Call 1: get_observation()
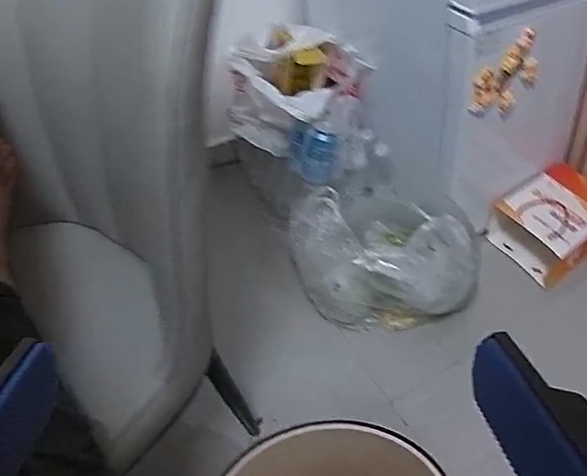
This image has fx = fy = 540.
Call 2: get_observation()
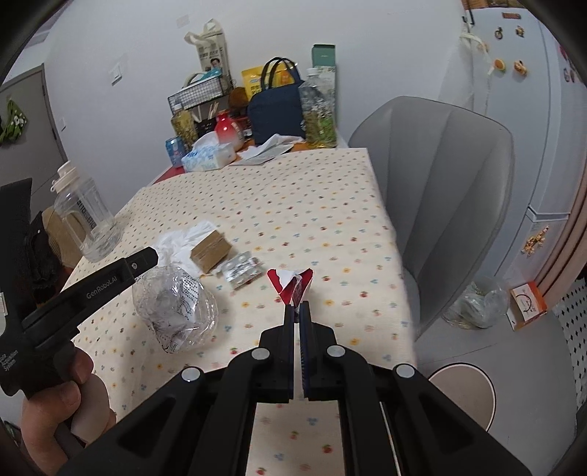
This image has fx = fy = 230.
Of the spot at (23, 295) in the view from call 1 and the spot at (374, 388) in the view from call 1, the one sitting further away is the spot at (374, 388) in the view from call 1.
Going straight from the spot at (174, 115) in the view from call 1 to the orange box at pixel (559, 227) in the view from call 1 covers 97.7 centimetres.
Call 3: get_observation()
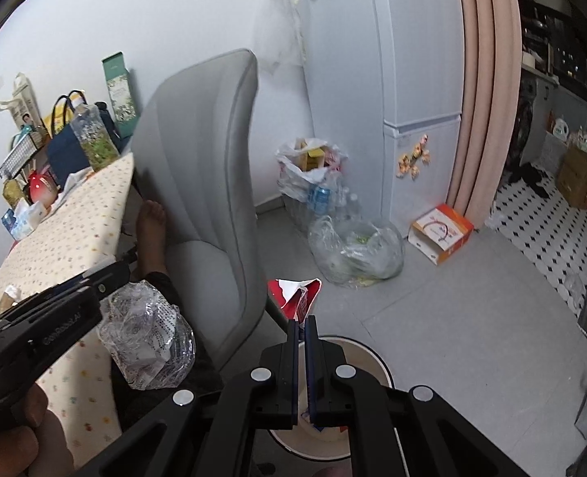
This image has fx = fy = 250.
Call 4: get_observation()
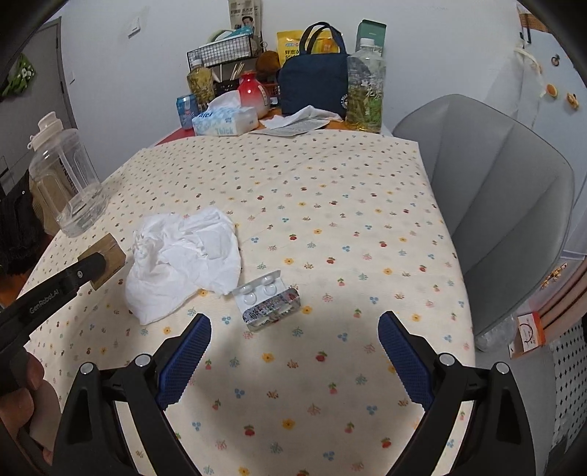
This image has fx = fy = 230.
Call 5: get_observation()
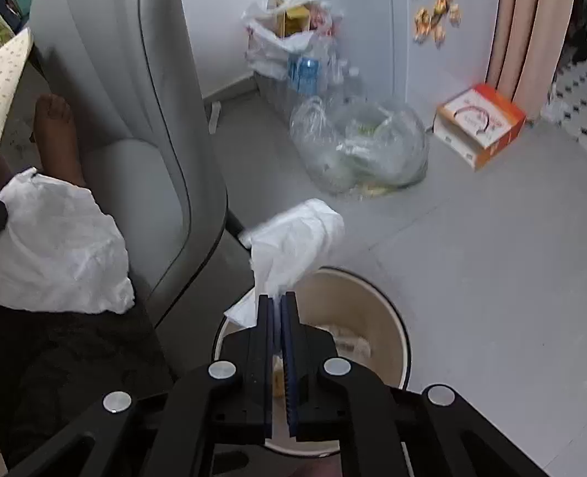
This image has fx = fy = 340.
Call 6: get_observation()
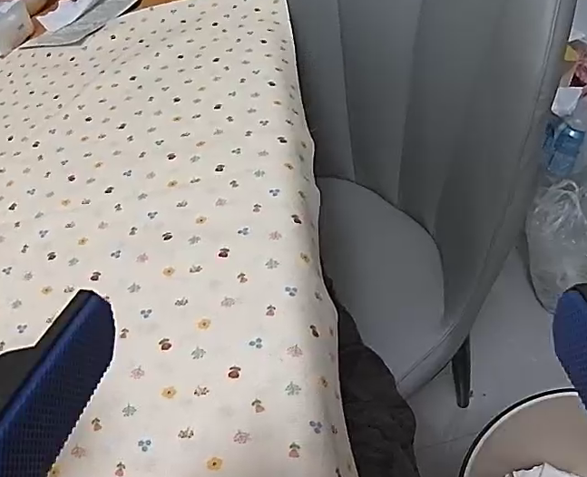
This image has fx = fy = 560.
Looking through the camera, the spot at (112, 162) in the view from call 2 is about 98.2 centimetres away.
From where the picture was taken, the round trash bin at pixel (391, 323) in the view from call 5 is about 40.0 centimetres away.
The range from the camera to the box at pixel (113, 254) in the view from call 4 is 16.2 centimetres.
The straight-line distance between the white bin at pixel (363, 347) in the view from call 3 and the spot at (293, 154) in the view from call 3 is 88.2 centimetres.
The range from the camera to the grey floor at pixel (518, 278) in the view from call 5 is 76.1 centimetres.
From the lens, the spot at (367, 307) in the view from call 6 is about 66.5 centimetres away.
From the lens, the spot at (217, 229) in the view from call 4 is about 20.7 centimetres away.
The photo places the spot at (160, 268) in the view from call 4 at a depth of 19.1 centimetres.
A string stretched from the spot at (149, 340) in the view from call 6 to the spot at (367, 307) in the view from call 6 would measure 38.8 centimetres.
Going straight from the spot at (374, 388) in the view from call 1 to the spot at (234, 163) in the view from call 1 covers 75.4 centimetres.
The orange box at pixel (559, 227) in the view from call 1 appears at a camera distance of 108.0 centimetres.
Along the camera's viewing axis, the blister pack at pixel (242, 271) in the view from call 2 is 24.3 centimetres out.
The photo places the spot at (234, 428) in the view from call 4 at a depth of 11.0 centimetres.
